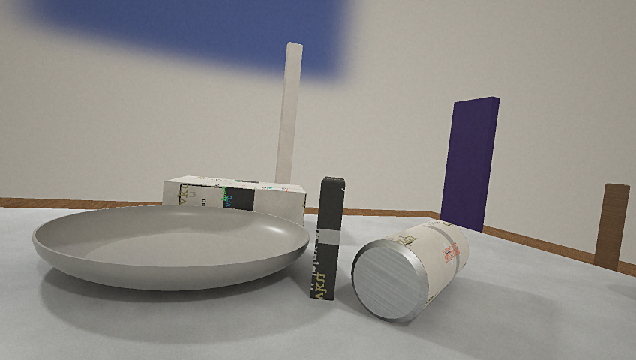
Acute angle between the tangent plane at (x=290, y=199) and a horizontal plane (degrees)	90
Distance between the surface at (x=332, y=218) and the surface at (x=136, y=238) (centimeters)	21.9
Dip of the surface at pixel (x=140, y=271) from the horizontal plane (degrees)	82
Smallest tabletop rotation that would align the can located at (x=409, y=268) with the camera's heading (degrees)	35
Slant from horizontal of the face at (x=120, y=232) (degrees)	26
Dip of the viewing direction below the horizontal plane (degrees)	4
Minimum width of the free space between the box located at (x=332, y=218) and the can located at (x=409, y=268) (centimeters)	1.2
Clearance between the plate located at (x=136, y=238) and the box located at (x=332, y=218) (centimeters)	0.8
